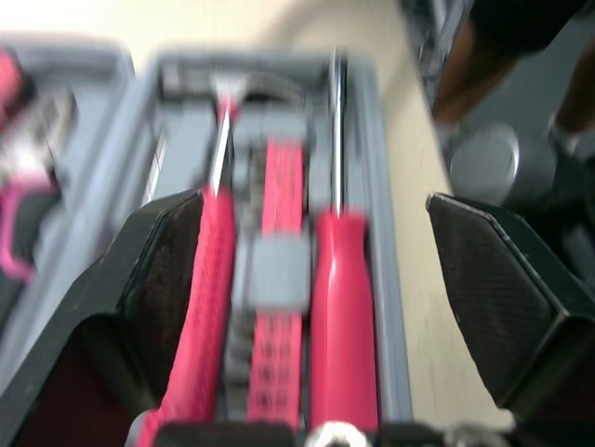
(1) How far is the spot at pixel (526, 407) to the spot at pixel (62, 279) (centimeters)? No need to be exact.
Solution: 13 cm
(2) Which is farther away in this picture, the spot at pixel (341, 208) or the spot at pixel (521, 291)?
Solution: the spot at pixel (341, 208)
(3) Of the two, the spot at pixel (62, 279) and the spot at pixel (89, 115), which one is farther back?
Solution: the spot at pixel (89, 115)
